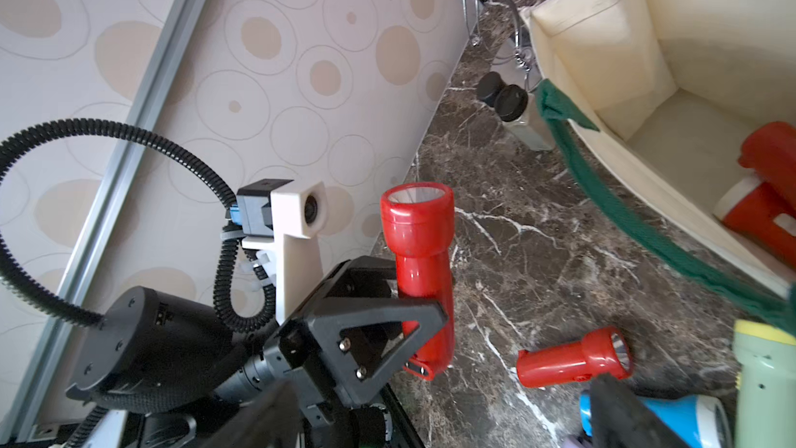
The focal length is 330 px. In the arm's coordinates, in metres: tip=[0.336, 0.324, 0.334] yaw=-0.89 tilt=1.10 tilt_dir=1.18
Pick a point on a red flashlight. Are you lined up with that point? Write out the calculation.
Red flashlight: at (572, 363)
Going straight down, the gripper lands at: (675, 382)
Gap right in the image ~ -0.083 m
Gap up in the image ~ 0.015 m
Image right, in the arm's axes = (cos(yaw), sin(yaw)) = (cos(-0.89), sin(-0.89)) = (0.629, -0.777)
Image up, in the arm's axes = (-sin(yaw), cos(yaw)) = (0.777, 0.629)
Move = gap right * image right + gap up * image up = -0.083 * (0.629, -0.777) + 0.015 * (0.777, 0.629) = (-0.041, 0.074) m
New position = tip + move = (0.336, 0.324) + (-0.041, 0.074) = (0.295, 0.398) m
Distance to move = sqrt((-0.041)**2 + 0.074**2) = 0.085 m
Lined up (within 0.02 m)? 0.085 >= 0.02, so no
